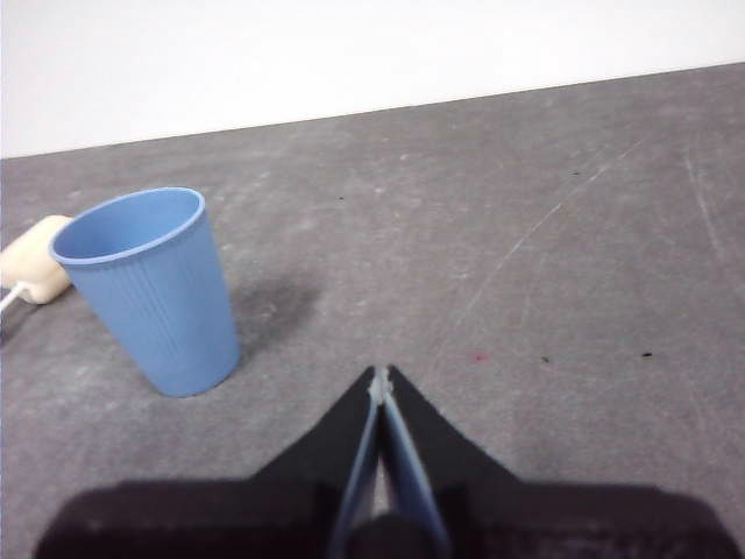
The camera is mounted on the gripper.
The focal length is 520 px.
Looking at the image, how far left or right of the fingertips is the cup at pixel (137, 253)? About 4.6 in left.
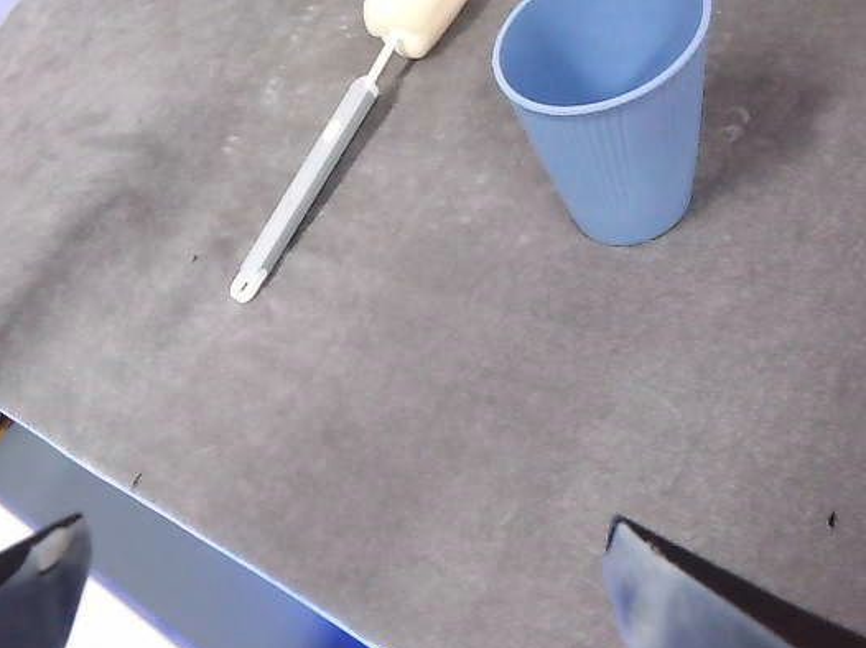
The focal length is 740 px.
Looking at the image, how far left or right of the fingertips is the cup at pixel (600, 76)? About 4.5 in right.
